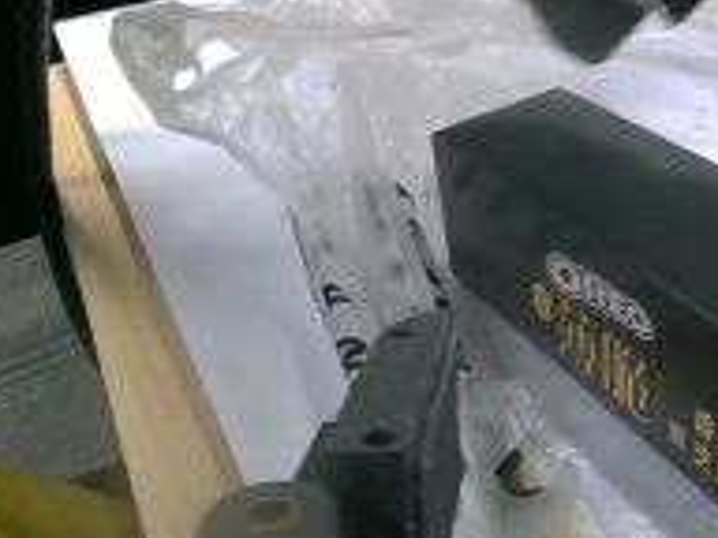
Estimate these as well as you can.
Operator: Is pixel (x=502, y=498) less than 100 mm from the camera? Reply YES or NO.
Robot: NO
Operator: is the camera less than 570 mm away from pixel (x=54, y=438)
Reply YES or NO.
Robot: NO
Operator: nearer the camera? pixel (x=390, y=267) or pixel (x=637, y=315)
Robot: pixel (x=637, y=315)
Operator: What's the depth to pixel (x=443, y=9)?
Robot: around 341 mm
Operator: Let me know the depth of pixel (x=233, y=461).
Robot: around 232 mm
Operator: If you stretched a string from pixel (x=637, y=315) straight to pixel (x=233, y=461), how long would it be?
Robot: around 119 mm
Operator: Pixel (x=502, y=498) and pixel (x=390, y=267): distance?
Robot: around 82 mm
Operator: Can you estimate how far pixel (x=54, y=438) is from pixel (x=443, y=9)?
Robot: around 1150 mm
